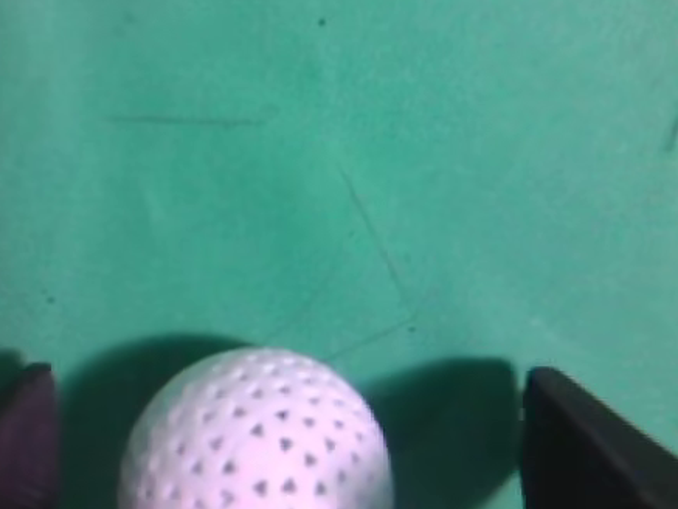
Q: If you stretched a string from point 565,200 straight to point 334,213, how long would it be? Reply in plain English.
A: Somewhere around 40 millimeters.
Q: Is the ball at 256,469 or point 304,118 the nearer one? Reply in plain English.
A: The ball at 256,469.
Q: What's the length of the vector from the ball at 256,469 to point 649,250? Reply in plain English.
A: Around 77 millimeters, point to point.
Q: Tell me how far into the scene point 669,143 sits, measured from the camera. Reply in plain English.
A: 133 millimeters, roughly.
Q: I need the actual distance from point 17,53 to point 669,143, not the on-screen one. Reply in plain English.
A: It comes to 113 millimeters.
